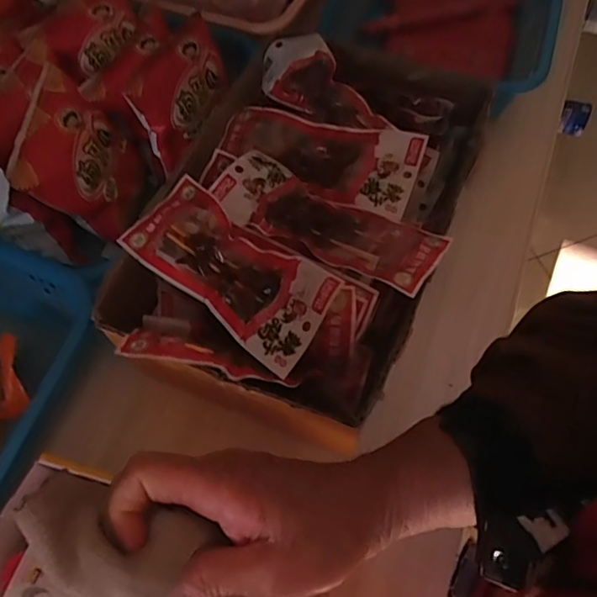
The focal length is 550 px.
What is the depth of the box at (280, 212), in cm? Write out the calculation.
Edges: (361, 47), (237, 395)
Actual size ≈ 34.0 cm
Size in the image = √((361 − 237)² + (395 − 47)²) = 369 px
Distance = focal length × actual size / size in the image = 550 × 34.0 / 369 = 50.7 cm
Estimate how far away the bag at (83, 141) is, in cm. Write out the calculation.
Edges: (21, 122), (144, 189)
Actual size ≈ 13.7 cm
Size in the image = √((144 − 21)² + (189 − 122)²) = 140 px
Distance = focal length × actual size / size in the image = 550 × 13.7 / 140 = 53.8 cm
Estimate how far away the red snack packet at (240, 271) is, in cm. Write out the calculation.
Edges: (157, 205), (314, 337)
Actual size ≈ 16.2 cm
Size in the image = √((314 − 157)² + (337 − 205)²) = 205 px
Distance = focal length × actual size / size in the image = 550 × 16.2 / 205 = 43.5 cm
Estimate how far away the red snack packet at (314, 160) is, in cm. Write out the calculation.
Edges: (228, 122), (416, 180)
Actual size ≈ 18.1 cm
Size in the image = √((416 − 228)² + (180 − 122)²) = 197 px
Distance = focal length × actual size / size in the image = 550 × 18.1 / 197 = 50.5 cm
